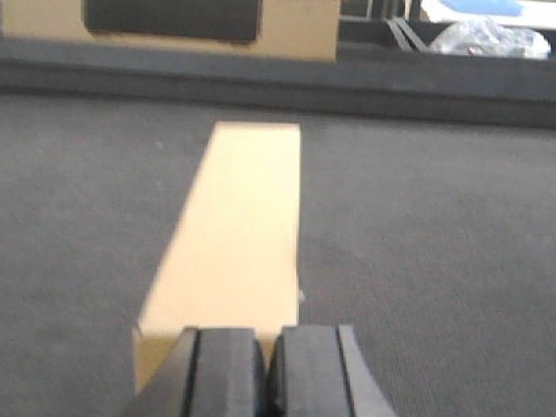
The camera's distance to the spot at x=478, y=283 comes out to 0.56 m.
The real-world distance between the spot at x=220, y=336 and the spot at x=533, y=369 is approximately 0.40 m.
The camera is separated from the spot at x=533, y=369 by 0.46 m.
